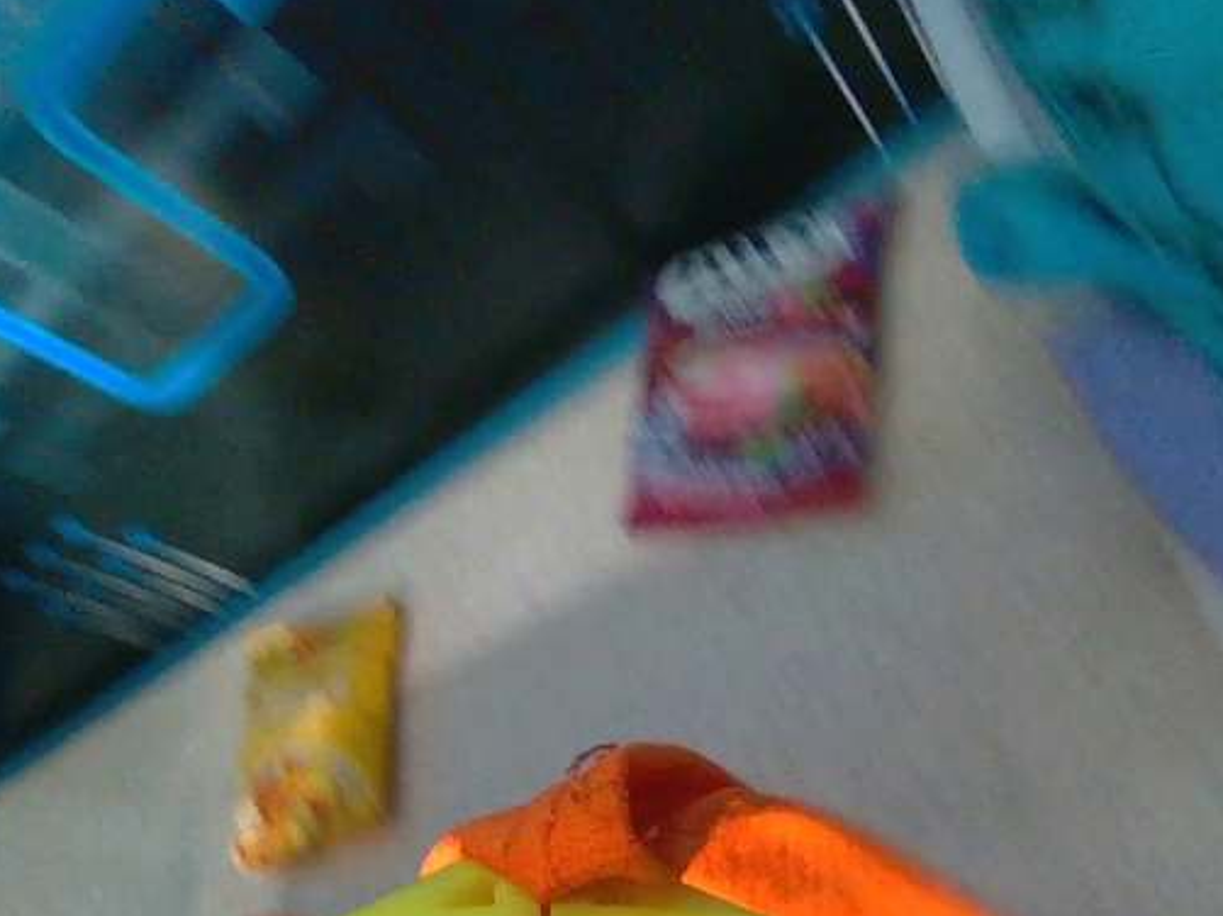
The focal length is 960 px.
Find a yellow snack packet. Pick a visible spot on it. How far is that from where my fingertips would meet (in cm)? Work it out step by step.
Where the fingertips would meet: at (548, 897), depth ≈ 9.3 cm
Yellow snack packet: at (317, 763), depth ≈ 53.1 cm
Forward = object depth - fingertip depth = 53.1 - 9.3 = 43.8 cm
Right of the fingertips ≈ -12.2 cm
Down from the fingertips ≈ 8.8 cm
Distance = √(forward² + right² + down²) = √(43.8² + (-12.2)² + 8.8²) = 46.3 cm
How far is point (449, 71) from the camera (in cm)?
41.6
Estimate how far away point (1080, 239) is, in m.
0.25
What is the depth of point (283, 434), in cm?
58.3
